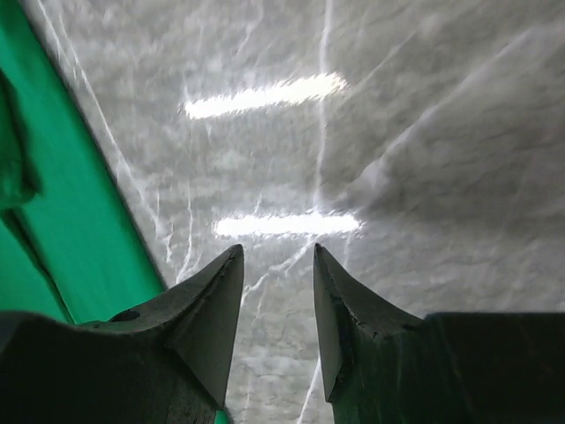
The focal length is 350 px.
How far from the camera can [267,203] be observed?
0.626 ft

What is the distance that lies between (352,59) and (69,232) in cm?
22.7

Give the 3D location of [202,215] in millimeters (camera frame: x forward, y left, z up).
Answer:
(210, 53, -3)

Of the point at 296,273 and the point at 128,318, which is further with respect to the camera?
the point at 296,273

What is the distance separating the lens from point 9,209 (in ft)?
0.842

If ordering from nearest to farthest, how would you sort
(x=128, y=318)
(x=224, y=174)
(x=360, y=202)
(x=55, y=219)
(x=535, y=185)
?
(x=128, y=318) → (x=535, y=185) → (x=360, y=202) → (x=224, y=174) → (x=55, y=219)

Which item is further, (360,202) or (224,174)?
(224,174)

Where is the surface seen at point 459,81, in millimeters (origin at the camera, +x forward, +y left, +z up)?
(139, -69, 52)

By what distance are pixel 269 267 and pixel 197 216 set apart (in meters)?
0.054

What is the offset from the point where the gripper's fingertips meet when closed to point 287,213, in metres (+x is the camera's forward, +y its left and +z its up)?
(0.039, -0.004, 0.017)

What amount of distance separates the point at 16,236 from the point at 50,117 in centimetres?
11.0

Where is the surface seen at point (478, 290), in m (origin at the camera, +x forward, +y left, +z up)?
(0.167, -0.091, -0.039)

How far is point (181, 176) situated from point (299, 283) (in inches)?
3.70

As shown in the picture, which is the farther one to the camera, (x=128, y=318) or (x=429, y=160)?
(x=429, y=160)

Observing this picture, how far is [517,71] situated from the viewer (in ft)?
0.430

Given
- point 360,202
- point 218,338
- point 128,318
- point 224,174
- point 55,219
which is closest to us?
point 128,318

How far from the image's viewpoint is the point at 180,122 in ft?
0.629

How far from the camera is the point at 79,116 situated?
0.214 m

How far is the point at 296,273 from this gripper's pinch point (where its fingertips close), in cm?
5.5

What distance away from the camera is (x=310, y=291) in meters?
0.202

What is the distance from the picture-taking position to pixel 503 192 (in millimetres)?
147

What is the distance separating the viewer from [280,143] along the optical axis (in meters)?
0.176

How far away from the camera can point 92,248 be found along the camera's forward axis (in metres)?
0.248

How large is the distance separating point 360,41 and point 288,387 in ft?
0.706

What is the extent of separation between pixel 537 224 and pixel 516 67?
0.066 m

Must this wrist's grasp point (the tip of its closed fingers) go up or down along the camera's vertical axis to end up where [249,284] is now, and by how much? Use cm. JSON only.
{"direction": "down", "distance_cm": 2.8}

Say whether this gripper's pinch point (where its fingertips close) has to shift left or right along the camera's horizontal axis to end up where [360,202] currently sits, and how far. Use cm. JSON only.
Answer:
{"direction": "right", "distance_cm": 4.0}
